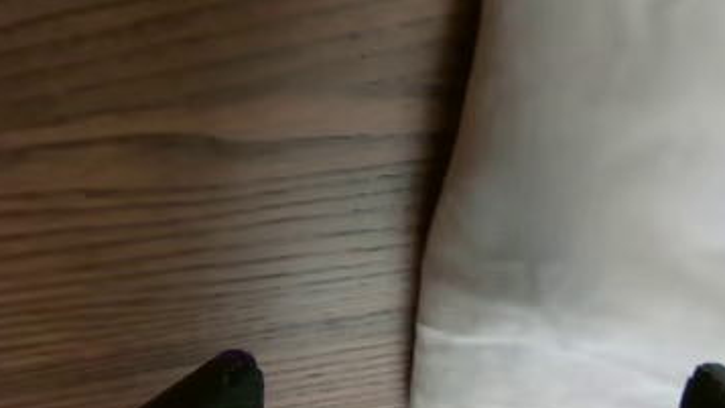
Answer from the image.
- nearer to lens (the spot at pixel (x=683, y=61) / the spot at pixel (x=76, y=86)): the spot at pixel (x=683, y=61)
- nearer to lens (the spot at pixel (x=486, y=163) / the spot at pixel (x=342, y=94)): the spot at pixel (x=486, y=163)
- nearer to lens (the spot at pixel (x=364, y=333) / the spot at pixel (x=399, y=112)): the spot at pixel (x=399, y=112)
